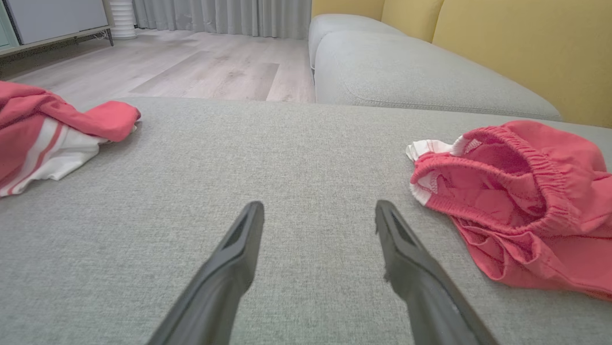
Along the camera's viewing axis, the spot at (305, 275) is 17 cm out.
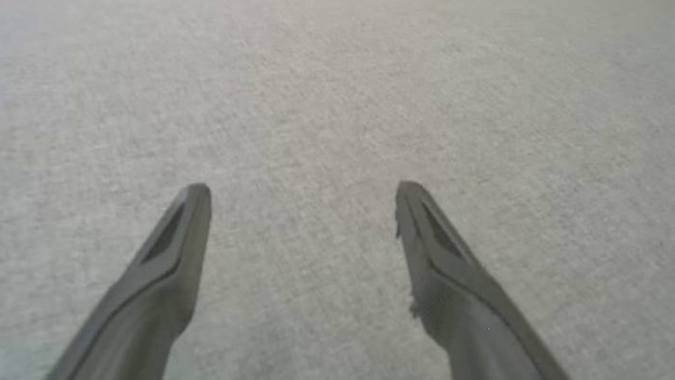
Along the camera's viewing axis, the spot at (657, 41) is 31 cm out.
